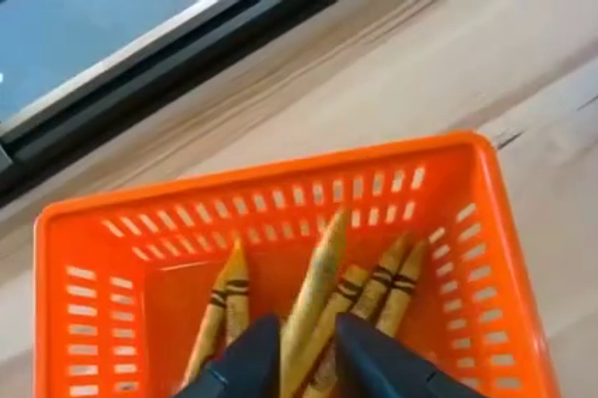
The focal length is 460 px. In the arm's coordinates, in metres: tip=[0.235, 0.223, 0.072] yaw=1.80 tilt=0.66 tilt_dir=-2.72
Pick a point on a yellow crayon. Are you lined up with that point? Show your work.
Yellow crayon: at (315, 289)
Going straight down, the gripper lands at: (323, 357)
Gap right in the picture ≈ -0.001 m
Gap up in the picture ≈ 0.023 m
Picture right, in the arm's axes = (cos(yaw), sin(yaw)) = (cos(1.80), sin(1.80)) = (-0.227, 0.974)
Picture up, in the arm's axes = (-sin(yaw), cos(yaw)) = (-0.974, -0.227)
Move = gap right × picture right + gap up × picture up = -0.001 × (-0.227, 0.974) + 0.023 × (-0.974, -0.227) = (-0.022, -0.006) m
New position = tip + move = (0.235, 0.223) + (-0.022, -0.006) = (0.213, 0.217) m
Length of the move = √((-0.022)² + (-0.006)²) = 0.023 m
Lined up (within 0.02 m)? 0.023 ≥ 0.02, so no
